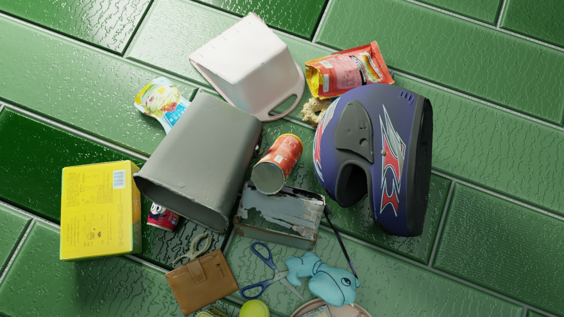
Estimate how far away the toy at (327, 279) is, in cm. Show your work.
Edge pixels: (285, 260), (356, 297)
Physical span across the line of sight ≈ 17.1 cm
Apparent span = √((356 − 285)² + (297 − 260)²) = 80 px
Focal length ≈ 400 px
Distance = focal length × physical span / apparent span = 400 × 17.1 / 80 = 85.5 cm
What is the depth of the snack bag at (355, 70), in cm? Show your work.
Edge pixels: (307, 85), (384, 62)
Physical span across the line of sight ≈ 19.4 cm
Apparent span = √((384 − 307)² + (85 − 62)²) = 80 px
Distance = focal length × physical span / apparent span = 400 × 19.4 / 80 = 97.0 cm
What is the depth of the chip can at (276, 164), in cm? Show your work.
Edge pixels: (293, 134), (259, 192)
Physical span across the line of sight ≈ 14.4 cm
Apparent span = √((293 − 259)² + (192 − 134)²) = 67 px
Distance = focal length × physical span / apparent span = 400 × 14.4 / 67 = 86.0 cm
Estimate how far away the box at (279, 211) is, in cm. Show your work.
Edge pixels: (239, 203), (319, 223)
Physical span across the line of sight ≈ 18.0 cm
Apparent span = √((319 − 239)² + (223 − 203)²) = 82 px
Distance = focal length × physical span / apparent span = 400 × 18.0 / 82 = 87.8 cm
